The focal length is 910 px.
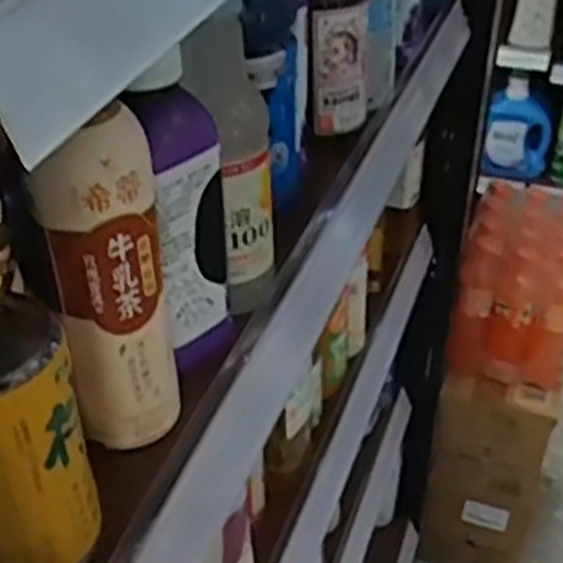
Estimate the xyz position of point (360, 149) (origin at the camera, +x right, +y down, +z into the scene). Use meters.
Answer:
(0.069, -0.114, 0.810)

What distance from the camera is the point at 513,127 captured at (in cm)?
266.6

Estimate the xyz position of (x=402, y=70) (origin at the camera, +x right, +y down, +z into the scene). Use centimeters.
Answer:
(11.5, -20.1, 89.5)

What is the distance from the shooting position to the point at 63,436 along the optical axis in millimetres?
361

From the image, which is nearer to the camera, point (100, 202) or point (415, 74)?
point (100, 202)

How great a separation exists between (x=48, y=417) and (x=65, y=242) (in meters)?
0.091

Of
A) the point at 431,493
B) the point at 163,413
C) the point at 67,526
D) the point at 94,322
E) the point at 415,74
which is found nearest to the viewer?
the point at 67,526

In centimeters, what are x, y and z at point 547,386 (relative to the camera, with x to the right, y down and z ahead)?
(44.5, 17.5, 152.0)

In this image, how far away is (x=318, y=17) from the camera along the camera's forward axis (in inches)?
28.08

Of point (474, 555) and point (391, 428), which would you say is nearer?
point (391, 428)

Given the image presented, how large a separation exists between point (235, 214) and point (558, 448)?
1.690m

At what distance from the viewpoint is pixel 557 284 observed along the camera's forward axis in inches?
56.30

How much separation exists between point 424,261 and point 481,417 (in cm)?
36.9

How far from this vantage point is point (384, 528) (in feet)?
5.255

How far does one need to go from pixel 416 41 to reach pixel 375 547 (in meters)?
0.984

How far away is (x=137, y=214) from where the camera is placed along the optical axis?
41.3 cm

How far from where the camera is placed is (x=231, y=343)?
552 millimetres

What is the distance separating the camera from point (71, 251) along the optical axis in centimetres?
40.9

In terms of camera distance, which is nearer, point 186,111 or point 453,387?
point 186,111

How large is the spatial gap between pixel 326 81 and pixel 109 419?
1.234 ft

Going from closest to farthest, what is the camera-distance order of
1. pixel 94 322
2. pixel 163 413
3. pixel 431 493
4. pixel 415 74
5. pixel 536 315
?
1. pixel 94 322
2. pixel 163 413
3. pixel 415 74
4. pixel 536 315
5. pixel 431 493

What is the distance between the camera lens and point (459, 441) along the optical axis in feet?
5.218

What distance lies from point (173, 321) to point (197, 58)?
5.47 inches
